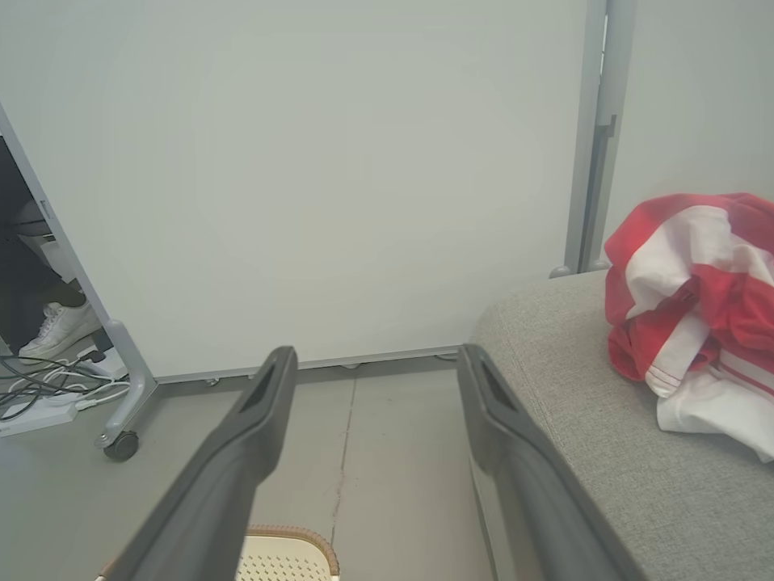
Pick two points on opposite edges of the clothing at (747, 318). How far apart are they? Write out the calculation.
Actual size ≈ 16.0 cm
Edge pixels: (747, 194), (747, 444)
Apparent size = 444 - 194 = 250 px
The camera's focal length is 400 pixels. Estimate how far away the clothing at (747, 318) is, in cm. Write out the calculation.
Distance from the camera = focal length × actual size / apparent size = 400 × 16.0 / 250 = 25.6 cm
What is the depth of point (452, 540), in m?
0.610
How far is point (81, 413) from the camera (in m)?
1.016
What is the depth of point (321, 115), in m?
0.664
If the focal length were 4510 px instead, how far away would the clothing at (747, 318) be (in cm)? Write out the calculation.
Distance from the camera = focal length × actual size / apparent size = 4510 × 16.0 / 250 = 288.6 cm
